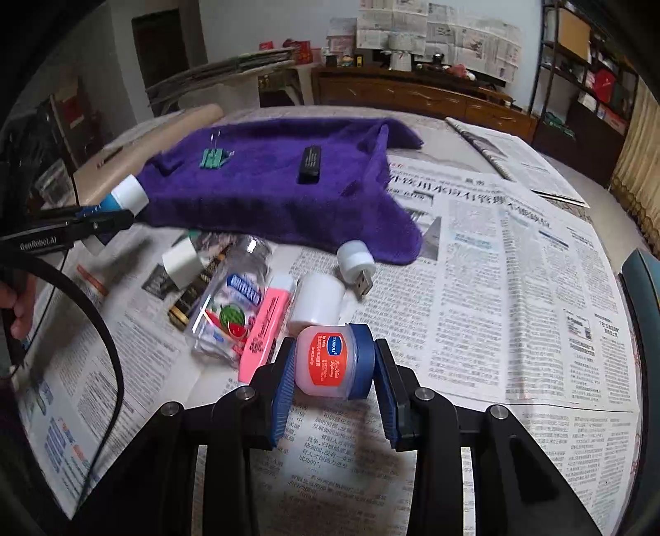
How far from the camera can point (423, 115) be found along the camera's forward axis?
5.188 feet

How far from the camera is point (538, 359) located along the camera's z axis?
12.5 cm

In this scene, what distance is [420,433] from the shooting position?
2.38 inches

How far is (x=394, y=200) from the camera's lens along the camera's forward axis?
7.26 inches

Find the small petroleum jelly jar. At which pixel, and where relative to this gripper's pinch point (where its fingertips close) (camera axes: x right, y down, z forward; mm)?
[335, 359], offset (-1, -4, -27)

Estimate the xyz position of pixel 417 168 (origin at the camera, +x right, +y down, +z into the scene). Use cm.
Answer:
(10.0, -13.7, 27.5)

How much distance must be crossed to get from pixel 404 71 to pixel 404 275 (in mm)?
2012

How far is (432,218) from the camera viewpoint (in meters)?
0.22

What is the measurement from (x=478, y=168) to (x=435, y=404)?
1.107 feet

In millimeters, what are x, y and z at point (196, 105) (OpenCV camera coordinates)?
(-904, -1152, 1180)

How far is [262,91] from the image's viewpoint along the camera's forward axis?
1684 millimetres

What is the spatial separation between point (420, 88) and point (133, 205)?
2035 mm

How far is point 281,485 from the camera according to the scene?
100mm

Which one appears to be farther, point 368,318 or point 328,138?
point 328,138

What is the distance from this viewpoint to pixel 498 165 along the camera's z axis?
282 mm

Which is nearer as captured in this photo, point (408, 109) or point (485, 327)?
point (485, 327)

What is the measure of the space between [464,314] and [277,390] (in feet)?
0.44
